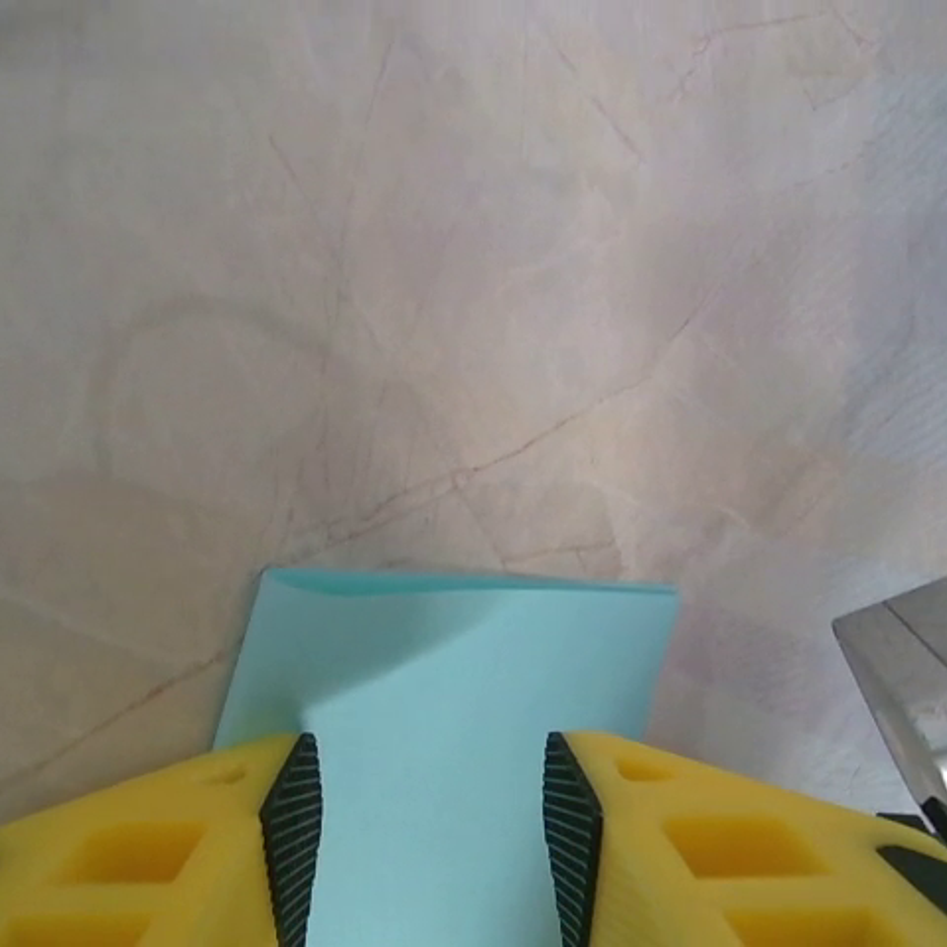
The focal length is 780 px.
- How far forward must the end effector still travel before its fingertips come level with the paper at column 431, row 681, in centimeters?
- 1.6 cm
